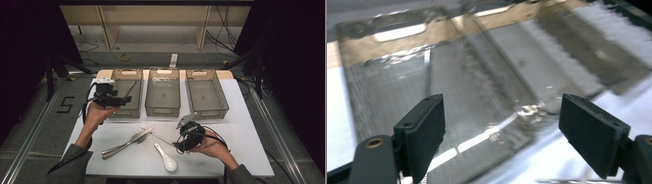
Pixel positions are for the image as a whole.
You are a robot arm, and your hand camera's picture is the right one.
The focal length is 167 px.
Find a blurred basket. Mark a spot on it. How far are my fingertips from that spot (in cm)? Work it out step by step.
Where the fingertips would meet: pixel (503, 103), depth ≈ 11.4 cm
Blurred basket: pixel (396, 34), depth ≈ 28.0 cm
Forward = object depth - fingertip depth = 28.0 - 11.4 = 16.6 cm
Right of the fingertips ≈ -16.7 cm
Down from the fingertips ≈ -10.5 cm
Straight-line distance = √(forward² + right² + down²) = √(16.6² + (-16.7)² + (-10.5)²) = 25.8 cm
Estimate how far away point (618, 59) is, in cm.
29.0
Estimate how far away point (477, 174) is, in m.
0.21
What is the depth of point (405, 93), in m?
0.26
